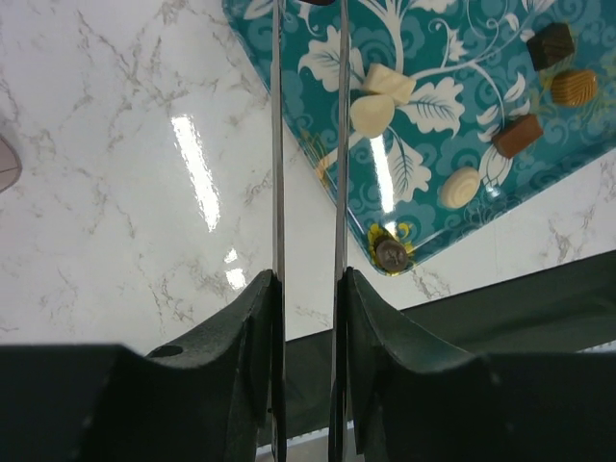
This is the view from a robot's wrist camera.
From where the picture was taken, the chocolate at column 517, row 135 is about 30.5cm away.
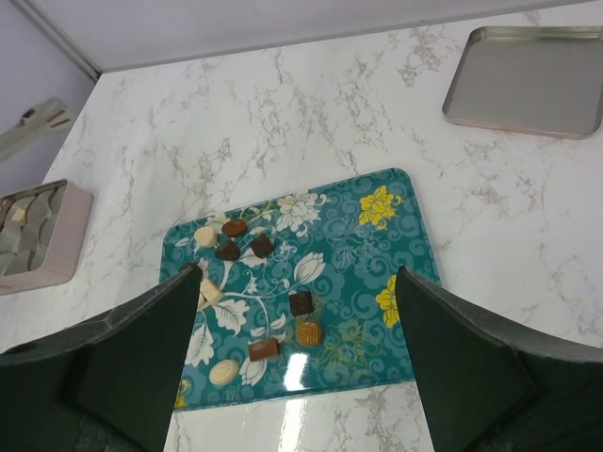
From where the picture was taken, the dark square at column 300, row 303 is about 44.9cm away.
